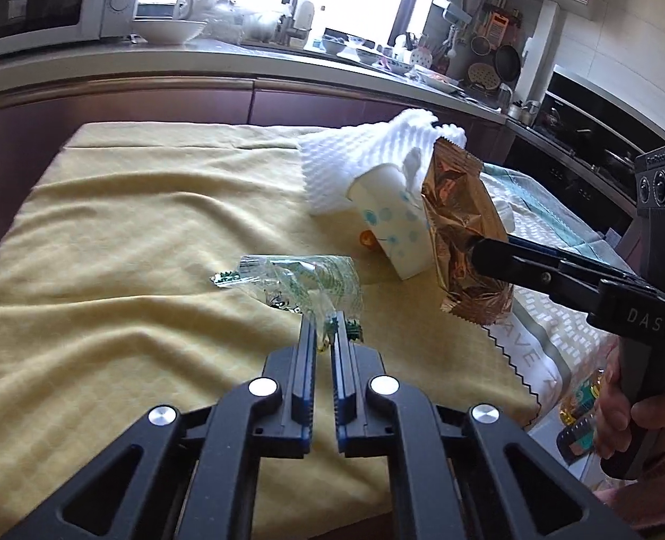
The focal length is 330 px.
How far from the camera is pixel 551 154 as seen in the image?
123.4 cm

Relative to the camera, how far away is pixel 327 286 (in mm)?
131

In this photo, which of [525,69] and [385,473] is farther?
[525,69]

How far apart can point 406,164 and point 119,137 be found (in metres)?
0.323

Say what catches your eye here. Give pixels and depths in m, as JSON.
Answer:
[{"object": "dotted paper cup", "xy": [388, 221], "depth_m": 0.219}, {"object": "yellow tablecloth", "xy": [131, 241], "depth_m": 0.193}]

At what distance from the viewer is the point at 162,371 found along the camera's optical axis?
136mm

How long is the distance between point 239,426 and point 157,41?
0.786 m

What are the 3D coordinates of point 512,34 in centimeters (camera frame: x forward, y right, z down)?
(146.1, 119.8, -147.8)

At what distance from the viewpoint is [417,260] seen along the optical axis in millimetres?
222

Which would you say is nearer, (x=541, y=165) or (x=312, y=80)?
(x=312, y=80)

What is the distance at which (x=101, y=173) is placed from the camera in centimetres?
23.6

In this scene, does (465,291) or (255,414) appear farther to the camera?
(465,291)

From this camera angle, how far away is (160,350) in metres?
0.144

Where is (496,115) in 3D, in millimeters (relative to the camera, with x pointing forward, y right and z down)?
(1265, 779, -702)

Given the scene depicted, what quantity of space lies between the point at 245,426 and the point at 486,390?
173 mm

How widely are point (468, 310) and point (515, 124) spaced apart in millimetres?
1588

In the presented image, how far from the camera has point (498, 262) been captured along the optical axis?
120mm

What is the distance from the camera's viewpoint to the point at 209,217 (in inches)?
9.31
